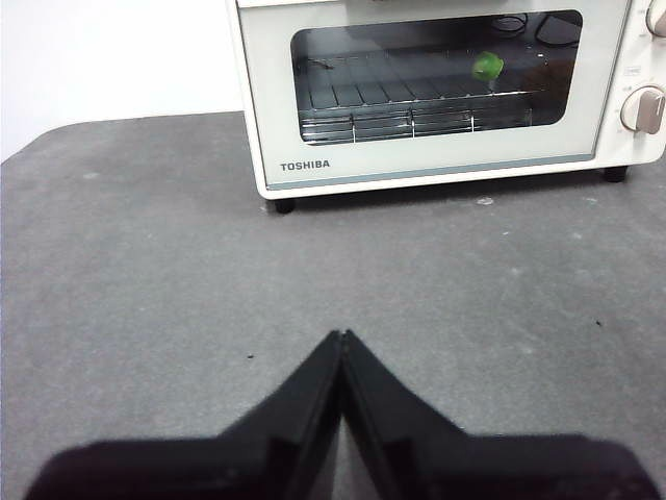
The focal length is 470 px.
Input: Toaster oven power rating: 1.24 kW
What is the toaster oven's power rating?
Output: The toaster oven's power rating is 1.24 kW.
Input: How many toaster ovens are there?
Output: Just one.
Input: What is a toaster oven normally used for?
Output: Toasting, baking or heating food.
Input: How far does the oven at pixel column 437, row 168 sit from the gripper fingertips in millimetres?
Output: 323 millimeters
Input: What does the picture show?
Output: A white Toshiba toaster oven sits on a dark grey surface, with a dark gripper in the foreground and a small green object visible through the oven's glass door.
